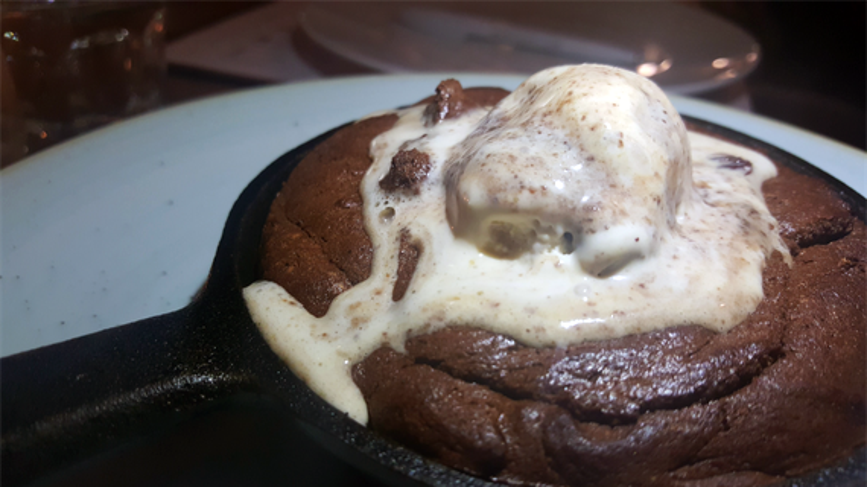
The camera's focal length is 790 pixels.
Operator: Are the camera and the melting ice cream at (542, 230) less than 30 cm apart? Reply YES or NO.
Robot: YES
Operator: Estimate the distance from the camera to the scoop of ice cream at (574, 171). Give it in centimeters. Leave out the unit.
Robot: 15.9
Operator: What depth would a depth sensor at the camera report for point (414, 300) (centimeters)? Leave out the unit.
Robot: 15.4
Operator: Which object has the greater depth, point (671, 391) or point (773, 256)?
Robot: point (773, 256)
